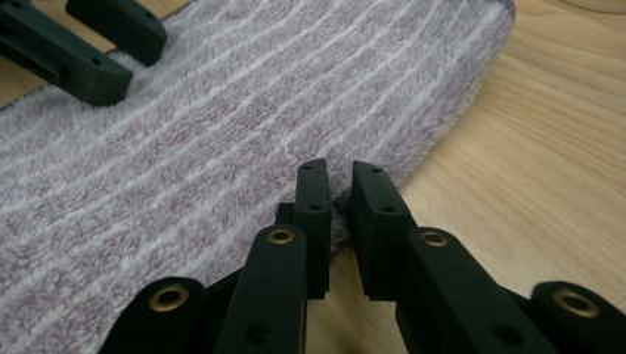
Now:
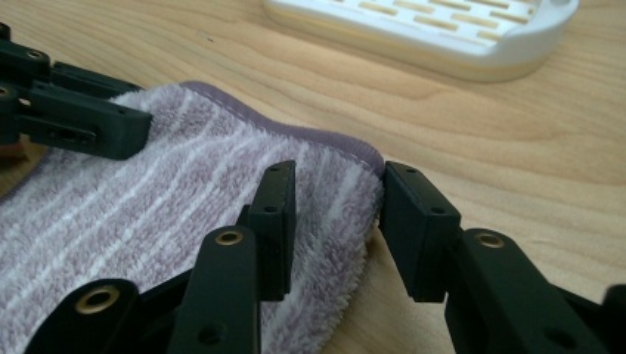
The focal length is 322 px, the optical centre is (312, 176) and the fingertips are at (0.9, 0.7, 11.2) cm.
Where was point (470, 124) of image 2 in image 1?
[578, 40]
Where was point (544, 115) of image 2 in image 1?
out of view
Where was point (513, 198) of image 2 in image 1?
[610, 98]
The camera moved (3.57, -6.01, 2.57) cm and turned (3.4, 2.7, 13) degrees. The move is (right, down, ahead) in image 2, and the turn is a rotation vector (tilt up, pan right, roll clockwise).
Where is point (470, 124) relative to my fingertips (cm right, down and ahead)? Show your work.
Same point in image 1: (578, 40)
Lens distortion: small
With the camera's turn undone = (578, 40) rotated by (-3.4, -2.7, -13) degrees = (514, 15)
Parallax in y = 15 - 124 = -109 px
Pixels from centre = 15 - 176 = -161 px
Depth = (focal length × move down - pixels from centre × move ahead) / parallax = (322 × (-6.01) - (-161) × 2.57) / (-109) = (-1935.22 - (-413.77)) / (-109) = -1521.45 / (-109) = 14.0 cm
Right of the camera = (x - centre x) × depth / focal length = (470 - 312) × 14.0 / 322 = 6.9 cm
Down from the camera = (y - centre y) × depth / focal length = (124 - 176) × 14.0 / 322 = -2.3 cm
Offset = (right, down, depth) - fingertips = (6.9, -2.3, 14.0) - (0.9, 0.7, 11.2) = (6.0, -3.0, 2.8) cm
Between the fingers? no
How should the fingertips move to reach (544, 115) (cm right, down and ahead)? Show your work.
Same point in image 1: out of view, so can't triangulate
Depth by eye ≈ 13.7 cm
Right of the camera = (x - centre x) × depth / focal length = (544 - 312) × 13.7 / 322 = 9.9 cm
Down from the camera = (y - centre y) × depth / focal length = (115 - 176) × 13.7 / 322 = -2.6 cm
Offset = (right, down, depth) - fingertips = (9.9, -2.6, 13.7) - (0.9, 0.7, 11.2) = (9.0, -3.3, 2.5) cm
Between the fingers? no
